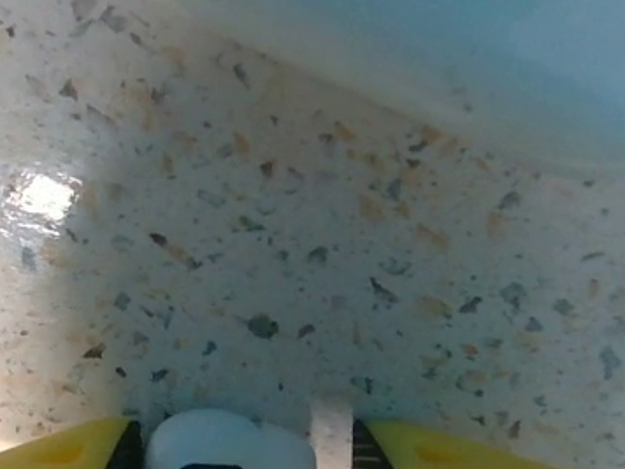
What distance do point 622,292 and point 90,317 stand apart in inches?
2.53

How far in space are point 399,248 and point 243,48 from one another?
2.9cm

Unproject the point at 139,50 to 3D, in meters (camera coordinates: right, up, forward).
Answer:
(-0.019, 0.020, 0.073)

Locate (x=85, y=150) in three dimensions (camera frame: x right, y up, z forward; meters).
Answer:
(-0.027, 0.010, 0.078)

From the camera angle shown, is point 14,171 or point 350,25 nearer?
point 350,25

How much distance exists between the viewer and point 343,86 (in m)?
0.074

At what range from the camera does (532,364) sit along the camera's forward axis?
8.8 centimetres

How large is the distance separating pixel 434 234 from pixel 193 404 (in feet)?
0.128

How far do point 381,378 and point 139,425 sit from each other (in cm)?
3.2

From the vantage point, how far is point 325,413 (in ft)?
0.302

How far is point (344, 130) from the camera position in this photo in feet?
0.250

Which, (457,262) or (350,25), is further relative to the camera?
(457,262)

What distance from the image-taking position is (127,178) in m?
0.079

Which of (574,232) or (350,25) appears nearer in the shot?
(350,25)

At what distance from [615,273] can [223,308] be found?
0.046 metres

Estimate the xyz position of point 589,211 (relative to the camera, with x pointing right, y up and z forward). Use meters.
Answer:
(0.030, 0.003, 0.080)

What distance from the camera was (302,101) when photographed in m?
0.075

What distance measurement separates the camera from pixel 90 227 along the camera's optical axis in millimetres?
82

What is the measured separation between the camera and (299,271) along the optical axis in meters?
0.084

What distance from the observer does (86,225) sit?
82 millimetres
